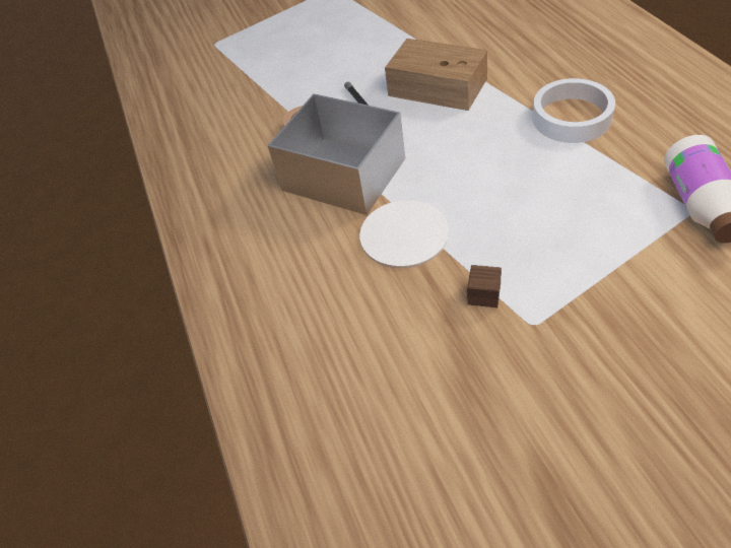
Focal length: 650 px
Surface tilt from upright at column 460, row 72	89 degrees
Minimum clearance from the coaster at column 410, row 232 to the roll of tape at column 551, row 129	6.8 in
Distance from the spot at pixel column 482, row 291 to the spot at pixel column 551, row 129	10.2 in
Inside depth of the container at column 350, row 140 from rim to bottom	2.6 in
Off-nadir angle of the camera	40 degrees
